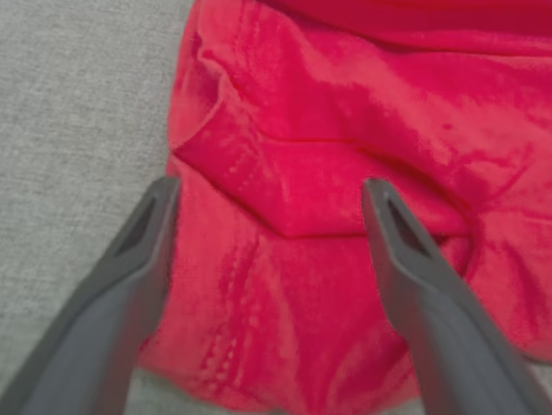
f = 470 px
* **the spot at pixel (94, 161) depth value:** 136 mm.
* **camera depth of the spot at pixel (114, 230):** 125 mm.
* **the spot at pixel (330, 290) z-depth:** 118 mm.
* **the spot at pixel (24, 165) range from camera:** 133 mm.
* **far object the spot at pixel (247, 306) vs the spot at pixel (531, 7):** The spot at pixel (531, 7).
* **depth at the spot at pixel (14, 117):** 142 mm.
